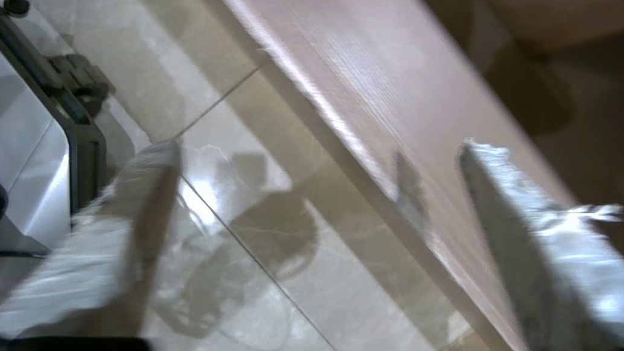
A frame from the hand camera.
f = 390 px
- Work out how far point (166, 101) is from the camera's viewpoint. Give it in millimetres. Answer in JSON.
- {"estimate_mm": 595}
- Tell me how far into the scene point (264, 199) sits, measured from the camera. Give it in millimetres. Answer in JSON.
- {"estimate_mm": 616}
- Estimate the camera's range to point (223, 91). Give it in millimetres. Answer in JSON.
- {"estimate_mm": 599}
- What is the distance between the camera and point (265, 305), in millimetres? Answer in JSON.
- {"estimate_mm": 630}
